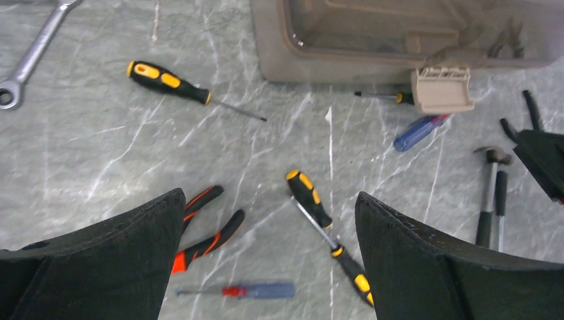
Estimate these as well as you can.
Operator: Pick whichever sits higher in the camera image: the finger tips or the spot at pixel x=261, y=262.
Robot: The finger tips
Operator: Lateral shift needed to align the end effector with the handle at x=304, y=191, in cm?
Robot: Right: 3.3 cm
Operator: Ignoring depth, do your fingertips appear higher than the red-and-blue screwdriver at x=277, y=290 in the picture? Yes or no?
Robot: Yes
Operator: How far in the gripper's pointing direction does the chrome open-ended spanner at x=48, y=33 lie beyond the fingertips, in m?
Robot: 0.190 m
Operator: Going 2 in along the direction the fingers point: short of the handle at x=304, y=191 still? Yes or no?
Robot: Yes
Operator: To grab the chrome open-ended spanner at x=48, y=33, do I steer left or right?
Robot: Left
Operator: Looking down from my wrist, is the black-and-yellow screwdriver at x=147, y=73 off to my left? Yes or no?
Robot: Yes
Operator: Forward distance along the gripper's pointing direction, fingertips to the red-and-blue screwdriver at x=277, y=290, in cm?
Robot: 1.5 cm
